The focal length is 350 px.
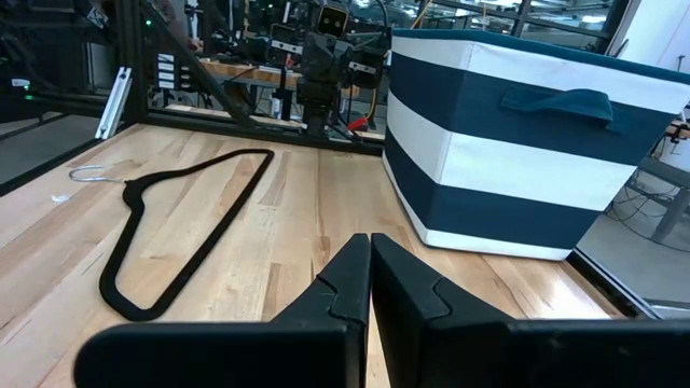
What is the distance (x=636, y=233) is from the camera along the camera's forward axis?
2780 millimetres

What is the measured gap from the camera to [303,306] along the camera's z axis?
0.06 meters

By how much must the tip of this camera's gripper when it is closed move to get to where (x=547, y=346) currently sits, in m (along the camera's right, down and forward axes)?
(0.010, -0.003, -0.074)

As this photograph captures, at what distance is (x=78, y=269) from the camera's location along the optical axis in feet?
1.05

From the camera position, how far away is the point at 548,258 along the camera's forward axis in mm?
472

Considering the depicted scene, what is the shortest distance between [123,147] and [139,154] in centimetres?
4.2

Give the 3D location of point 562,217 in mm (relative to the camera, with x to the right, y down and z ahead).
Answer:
(278, 30, 439)

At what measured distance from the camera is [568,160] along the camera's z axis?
0.40 meters

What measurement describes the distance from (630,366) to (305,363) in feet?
0.11

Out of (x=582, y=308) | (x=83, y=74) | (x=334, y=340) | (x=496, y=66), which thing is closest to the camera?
(x=334, y=340)

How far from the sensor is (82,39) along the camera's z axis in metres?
0.69

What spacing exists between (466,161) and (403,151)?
14.4 centimetres

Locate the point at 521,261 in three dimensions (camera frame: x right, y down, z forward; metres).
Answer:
(0.240, 0.091, 0.467)

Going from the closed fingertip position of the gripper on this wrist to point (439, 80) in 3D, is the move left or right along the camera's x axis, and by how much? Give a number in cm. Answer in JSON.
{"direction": "right", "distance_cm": 9.9}

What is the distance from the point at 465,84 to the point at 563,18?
5.43 meters

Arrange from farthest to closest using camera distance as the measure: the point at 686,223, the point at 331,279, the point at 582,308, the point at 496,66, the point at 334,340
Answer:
the point at 686,223 > the point at 582,308 > the point at 496,66 > the point at 331,279 > the point at 334,340

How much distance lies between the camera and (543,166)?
15.81 inches

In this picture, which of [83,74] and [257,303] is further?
[83,74]

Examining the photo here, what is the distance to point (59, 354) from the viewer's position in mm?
245

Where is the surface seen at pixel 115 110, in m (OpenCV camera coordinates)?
(-0.411, -0.151, 0.633)

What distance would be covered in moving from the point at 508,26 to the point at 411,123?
524.7 centimetres

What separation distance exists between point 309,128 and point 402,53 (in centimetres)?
29.3

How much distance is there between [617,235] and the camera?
2.69 metres

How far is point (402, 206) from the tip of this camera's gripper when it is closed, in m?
0.46

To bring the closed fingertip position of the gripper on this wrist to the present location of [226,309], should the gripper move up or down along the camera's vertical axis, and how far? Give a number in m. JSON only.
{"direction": "down", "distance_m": 0.084}

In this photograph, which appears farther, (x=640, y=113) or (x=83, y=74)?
(x=83, y=74)
